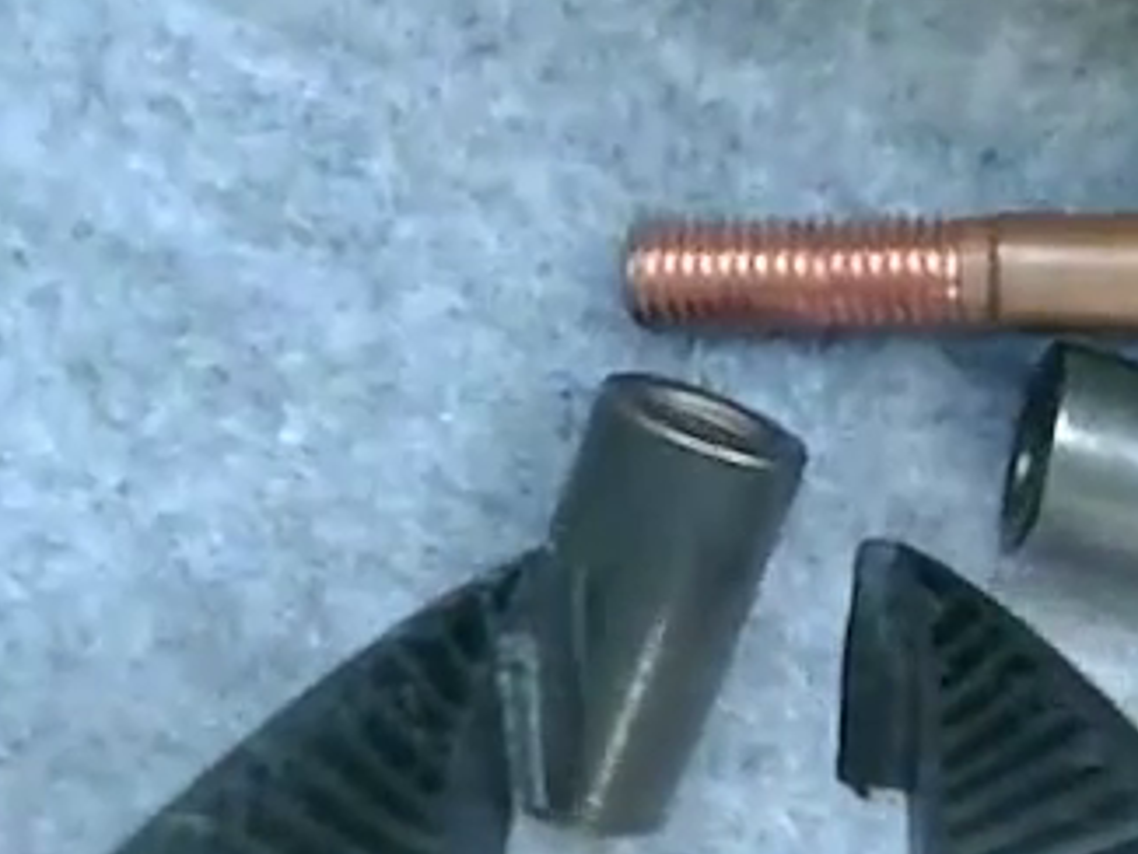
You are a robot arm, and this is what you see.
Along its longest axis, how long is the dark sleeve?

34 mm

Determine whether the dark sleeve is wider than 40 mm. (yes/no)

no

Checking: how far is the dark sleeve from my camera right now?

117 mm

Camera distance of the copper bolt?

123 mm

